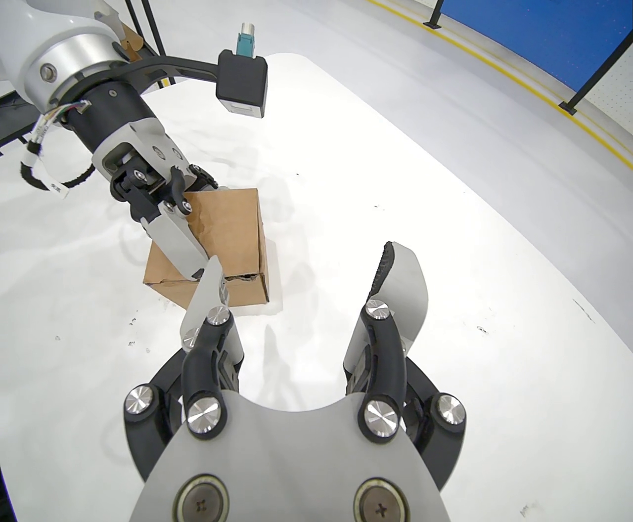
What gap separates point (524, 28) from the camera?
1.552 m

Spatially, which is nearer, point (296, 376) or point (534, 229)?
point (296, 376)

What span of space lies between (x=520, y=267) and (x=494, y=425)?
18.1 centimetres

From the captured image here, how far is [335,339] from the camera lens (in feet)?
0.772

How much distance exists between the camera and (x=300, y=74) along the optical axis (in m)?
0.428

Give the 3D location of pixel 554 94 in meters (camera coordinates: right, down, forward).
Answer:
(1.882, -1.255, 1.635)

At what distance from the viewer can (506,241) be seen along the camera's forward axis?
0.974 feet

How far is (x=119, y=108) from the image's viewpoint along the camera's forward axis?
16.1 centimetres

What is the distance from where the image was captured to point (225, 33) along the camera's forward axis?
66.23 inches

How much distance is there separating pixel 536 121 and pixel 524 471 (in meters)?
2.149

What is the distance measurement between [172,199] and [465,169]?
147.7cm

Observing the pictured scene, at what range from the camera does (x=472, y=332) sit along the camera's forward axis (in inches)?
9.68

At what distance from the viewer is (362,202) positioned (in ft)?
1.012

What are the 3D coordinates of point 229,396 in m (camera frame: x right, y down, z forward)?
(-0.021, 0.037, 0.065)

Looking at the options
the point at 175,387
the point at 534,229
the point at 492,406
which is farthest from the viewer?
the point at 534,229

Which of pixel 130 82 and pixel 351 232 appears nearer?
pixel 130 82

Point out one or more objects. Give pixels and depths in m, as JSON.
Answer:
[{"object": "carton", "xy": [231, 233], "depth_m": 0.188}]

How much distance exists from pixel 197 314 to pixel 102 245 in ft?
0.828
